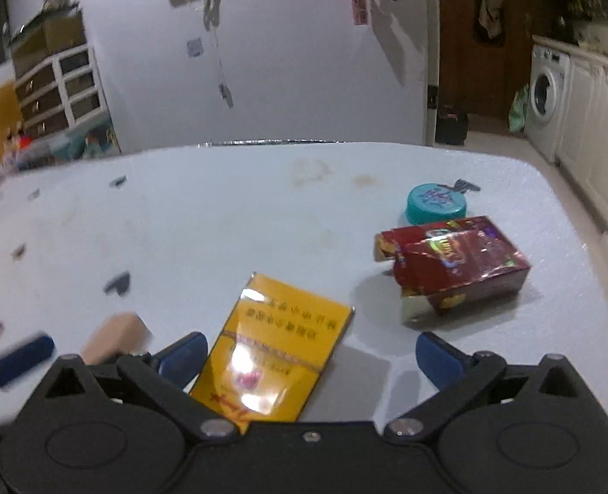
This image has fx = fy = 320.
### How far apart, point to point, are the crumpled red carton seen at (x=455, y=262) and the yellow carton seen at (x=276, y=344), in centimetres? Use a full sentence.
Taking depth into account, the crumpled red carton seen at (x=455, y=262) and the yellow carton seen at (x=276, y=344) are 10.5 cm apart.

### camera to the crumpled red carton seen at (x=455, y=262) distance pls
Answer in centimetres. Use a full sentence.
In this image, the depth of the crumpled red carton seen at (x=455, y=262) is roughly 16.5 cm.

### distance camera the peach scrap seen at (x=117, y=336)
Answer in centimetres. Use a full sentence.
The camera is separated from the peach scrap seen at (x=117, y=336) by 17.0 cm.

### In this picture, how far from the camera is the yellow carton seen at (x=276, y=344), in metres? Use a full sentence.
The z-distance from the camera to the yellow carton seen at (x=276, y=344) is 0.137 m.

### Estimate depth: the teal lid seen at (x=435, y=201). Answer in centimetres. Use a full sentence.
In camera coordinates, the teal lid seen at (x=435, y=201) has a depth of 22.9 cm.

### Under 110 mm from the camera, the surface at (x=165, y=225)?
No

